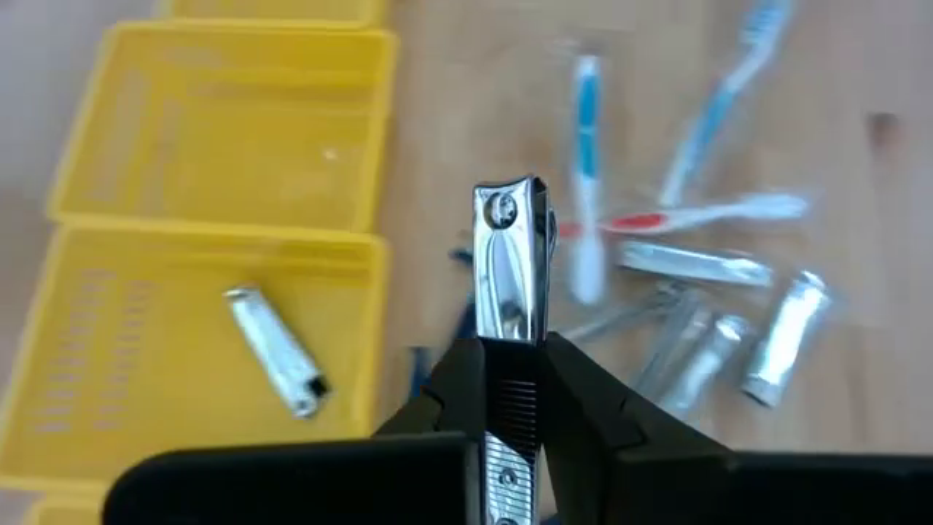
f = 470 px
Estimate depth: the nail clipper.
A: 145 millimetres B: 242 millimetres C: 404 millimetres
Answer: B
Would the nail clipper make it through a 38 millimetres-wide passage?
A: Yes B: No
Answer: A
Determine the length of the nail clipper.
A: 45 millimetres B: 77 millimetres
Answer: B
